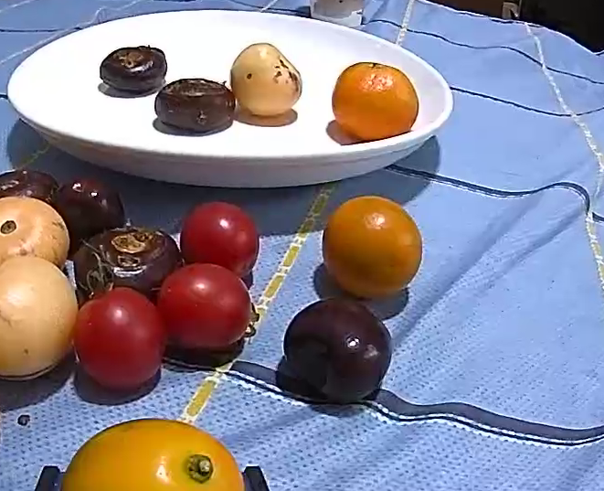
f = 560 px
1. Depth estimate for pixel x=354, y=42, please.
39.4 cm
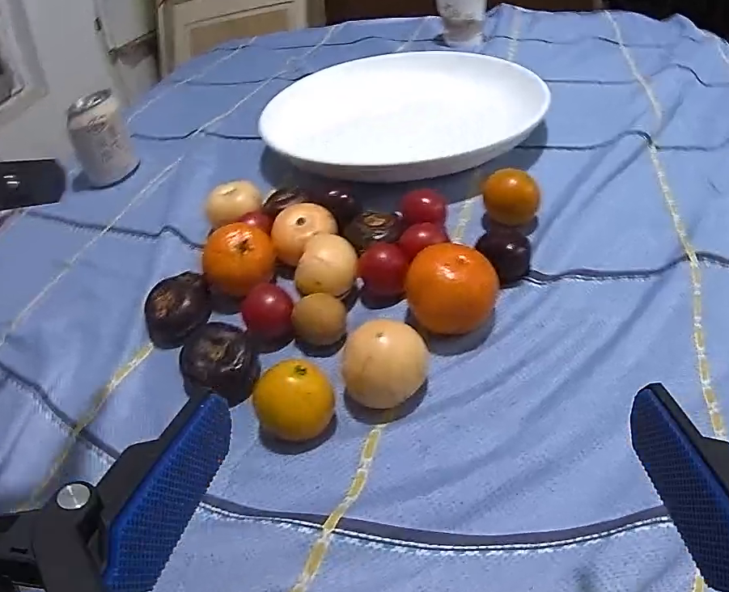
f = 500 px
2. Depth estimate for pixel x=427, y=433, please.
21.5 cm
